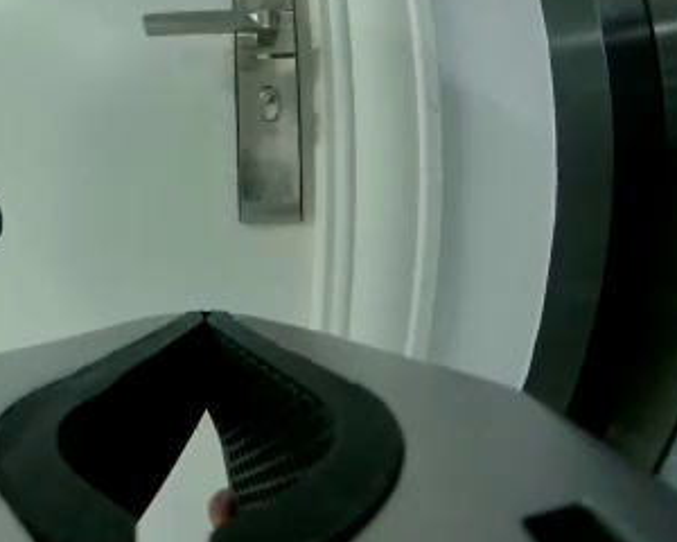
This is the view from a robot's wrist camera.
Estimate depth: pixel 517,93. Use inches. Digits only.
14.8

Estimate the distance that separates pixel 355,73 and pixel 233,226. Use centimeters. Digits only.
21.2

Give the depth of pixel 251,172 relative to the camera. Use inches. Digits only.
13.8

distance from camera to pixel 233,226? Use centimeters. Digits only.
37.0

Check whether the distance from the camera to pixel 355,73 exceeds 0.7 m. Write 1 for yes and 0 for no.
0

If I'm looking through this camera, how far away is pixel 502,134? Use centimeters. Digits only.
38.3

